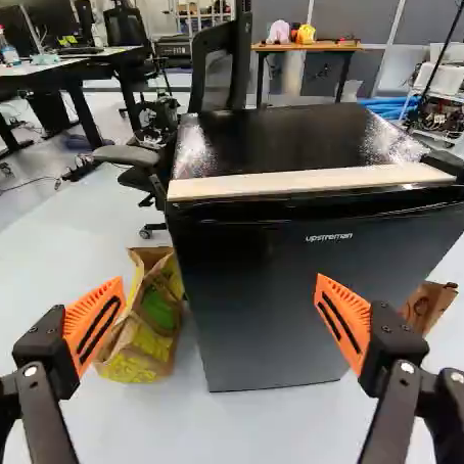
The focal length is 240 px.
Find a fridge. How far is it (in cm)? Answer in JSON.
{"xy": [276, 300], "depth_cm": 46.7}
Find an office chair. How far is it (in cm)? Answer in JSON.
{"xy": [215, 71], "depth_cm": 72.7}
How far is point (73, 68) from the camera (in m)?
1.480
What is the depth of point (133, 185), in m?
1.073
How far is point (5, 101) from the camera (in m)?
3.885
